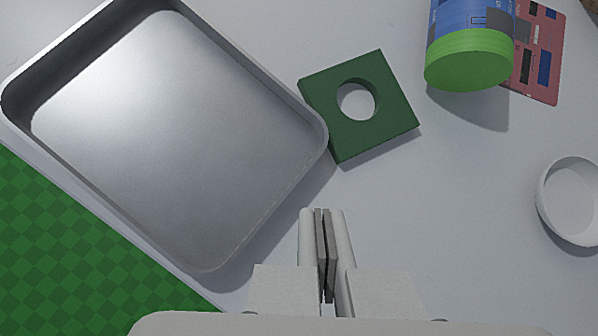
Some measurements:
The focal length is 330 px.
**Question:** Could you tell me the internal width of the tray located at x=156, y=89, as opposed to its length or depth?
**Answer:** 0.111 m

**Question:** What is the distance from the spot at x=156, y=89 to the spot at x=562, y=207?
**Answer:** 0.288 m

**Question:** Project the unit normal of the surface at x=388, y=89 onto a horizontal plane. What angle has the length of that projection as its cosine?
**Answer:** 90°

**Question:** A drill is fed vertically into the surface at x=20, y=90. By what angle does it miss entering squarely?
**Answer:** 90°

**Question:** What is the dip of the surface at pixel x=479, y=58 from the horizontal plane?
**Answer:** 90°

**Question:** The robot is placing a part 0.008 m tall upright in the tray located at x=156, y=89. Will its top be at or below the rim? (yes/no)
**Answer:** yes

